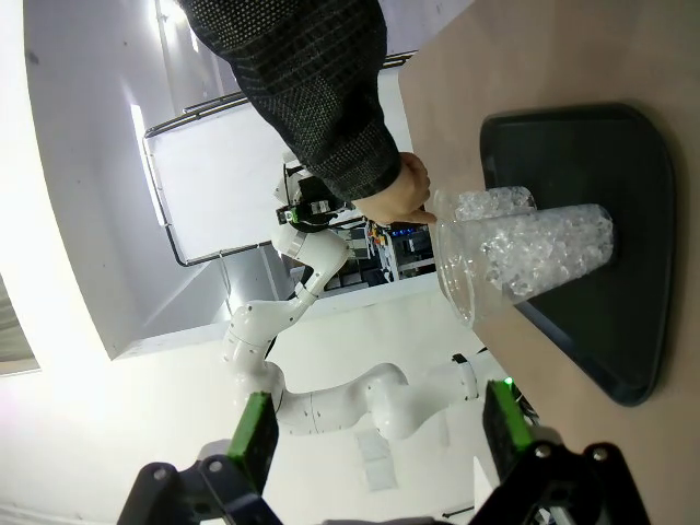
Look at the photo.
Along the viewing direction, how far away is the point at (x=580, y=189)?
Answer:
Roughly 320 millimeters.
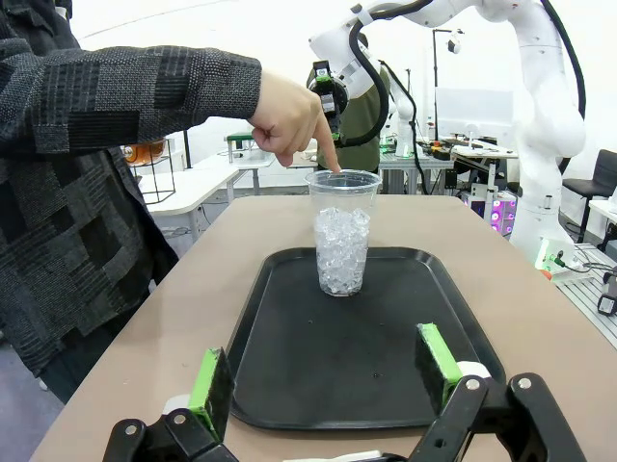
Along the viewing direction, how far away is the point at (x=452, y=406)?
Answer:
Roughly 83 millimeters.
